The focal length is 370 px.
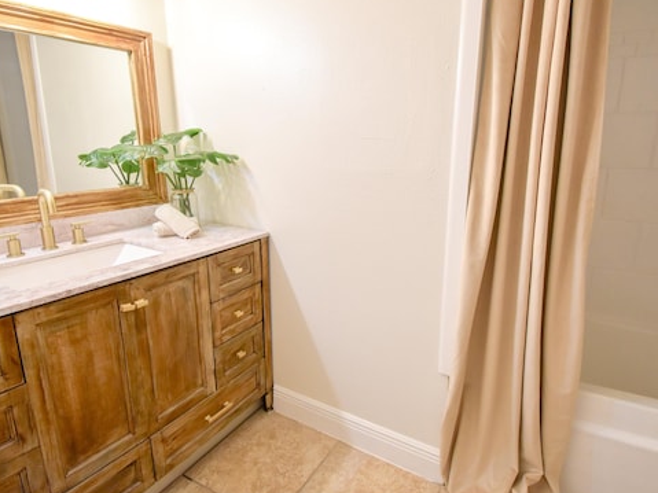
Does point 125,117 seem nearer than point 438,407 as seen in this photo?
No

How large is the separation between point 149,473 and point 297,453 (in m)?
0.58

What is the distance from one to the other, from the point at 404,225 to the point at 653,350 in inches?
60.7

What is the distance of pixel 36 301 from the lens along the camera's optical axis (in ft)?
3.29

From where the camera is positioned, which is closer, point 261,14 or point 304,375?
point 261,14

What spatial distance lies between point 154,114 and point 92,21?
16.2 inches

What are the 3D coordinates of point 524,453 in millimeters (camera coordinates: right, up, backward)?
(662, -697, -1248)

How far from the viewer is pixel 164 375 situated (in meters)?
1.38

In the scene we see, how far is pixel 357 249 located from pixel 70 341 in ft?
3.15

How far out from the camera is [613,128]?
5.70 feet

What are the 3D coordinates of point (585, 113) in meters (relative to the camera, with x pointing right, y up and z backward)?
(0.74, 0.38, -1.00)

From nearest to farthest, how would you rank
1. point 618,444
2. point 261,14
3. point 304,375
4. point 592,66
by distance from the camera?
point 592,66 < point 618,444 < point 261,14 < point 304,375

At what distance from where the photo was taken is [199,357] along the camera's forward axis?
1.50 metres

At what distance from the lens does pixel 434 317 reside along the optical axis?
1369 mm

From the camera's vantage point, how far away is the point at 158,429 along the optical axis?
1389mm

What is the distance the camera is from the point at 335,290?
1.59 metres

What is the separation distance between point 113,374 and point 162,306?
241 mm

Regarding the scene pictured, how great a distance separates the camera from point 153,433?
4.50 ft

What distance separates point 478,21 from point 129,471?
71.9 inches

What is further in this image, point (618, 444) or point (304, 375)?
point (304, 375)

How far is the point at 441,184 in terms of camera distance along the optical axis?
125 centimetres

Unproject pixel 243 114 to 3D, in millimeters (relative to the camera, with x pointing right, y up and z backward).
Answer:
(-370, 586, -1637)

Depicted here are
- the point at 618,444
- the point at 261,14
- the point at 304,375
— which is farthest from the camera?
the point at 304,375
